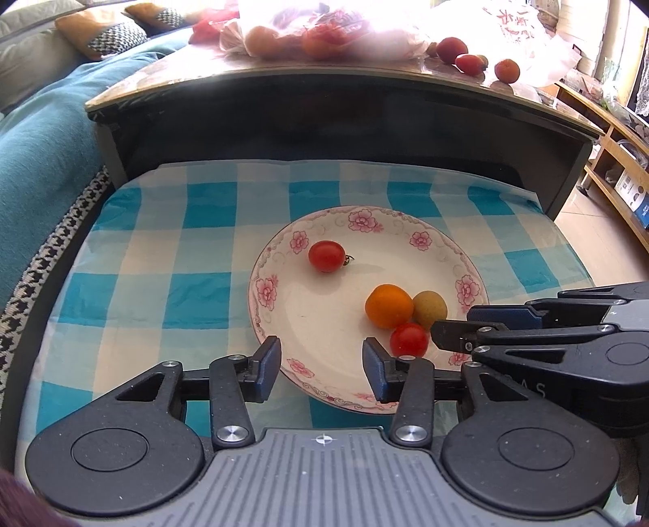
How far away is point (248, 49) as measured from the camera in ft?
0.724

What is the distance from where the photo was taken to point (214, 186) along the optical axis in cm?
29.8

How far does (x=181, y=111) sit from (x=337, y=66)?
15.1 centimetres

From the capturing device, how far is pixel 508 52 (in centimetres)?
36.9

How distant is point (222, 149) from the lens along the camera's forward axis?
282mm

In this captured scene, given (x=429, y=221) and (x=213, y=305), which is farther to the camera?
(x=429, y=221)

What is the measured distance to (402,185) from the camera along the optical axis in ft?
1.076

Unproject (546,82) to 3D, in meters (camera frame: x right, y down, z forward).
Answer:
(0.371, -0.319, 0.322)

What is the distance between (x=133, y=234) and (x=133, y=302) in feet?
0.274

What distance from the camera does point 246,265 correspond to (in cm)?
26.2

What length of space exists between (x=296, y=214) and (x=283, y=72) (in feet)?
0.468

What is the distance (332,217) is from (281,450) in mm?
231

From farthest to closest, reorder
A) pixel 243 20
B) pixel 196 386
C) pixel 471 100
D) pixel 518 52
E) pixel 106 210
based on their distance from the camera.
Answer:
pixel 518 52
pixel 106 210
pixel 471 100
pixel 243 20
pixel 196 386

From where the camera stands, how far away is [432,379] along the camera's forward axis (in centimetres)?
8.8

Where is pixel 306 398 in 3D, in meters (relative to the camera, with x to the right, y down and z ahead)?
(-0.012, 0.084, 0.195)

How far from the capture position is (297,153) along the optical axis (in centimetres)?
29.9

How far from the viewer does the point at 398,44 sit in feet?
0.769

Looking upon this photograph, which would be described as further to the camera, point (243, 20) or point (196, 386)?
point (243, 20)

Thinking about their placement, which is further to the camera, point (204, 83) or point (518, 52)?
point (518, 52)

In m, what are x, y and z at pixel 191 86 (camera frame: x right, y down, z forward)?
(-0.114, -0.162, 0.207)

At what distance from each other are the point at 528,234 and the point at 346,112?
0.253 m

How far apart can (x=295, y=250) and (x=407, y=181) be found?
0.538 feet

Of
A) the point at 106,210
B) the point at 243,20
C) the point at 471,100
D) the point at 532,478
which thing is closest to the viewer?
the point at 532,478
